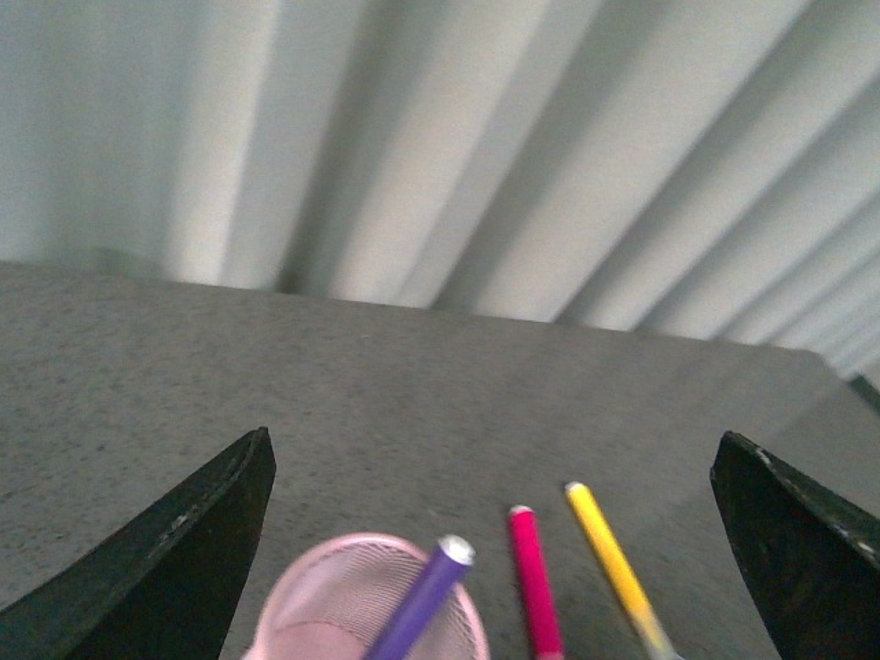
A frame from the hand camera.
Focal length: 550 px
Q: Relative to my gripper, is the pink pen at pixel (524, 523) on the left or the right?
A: right
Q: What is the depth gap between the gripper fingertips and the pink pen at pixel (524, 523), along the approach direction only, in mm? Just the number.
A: 201
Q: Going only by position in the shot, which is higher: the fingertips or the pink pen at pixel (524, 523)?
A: the fingertips
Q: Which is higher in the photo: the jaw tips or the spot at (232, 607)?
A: the jaw tips
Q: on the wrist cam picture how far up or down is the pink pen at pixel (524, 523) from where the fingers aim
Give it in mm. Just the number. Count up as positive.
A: -248
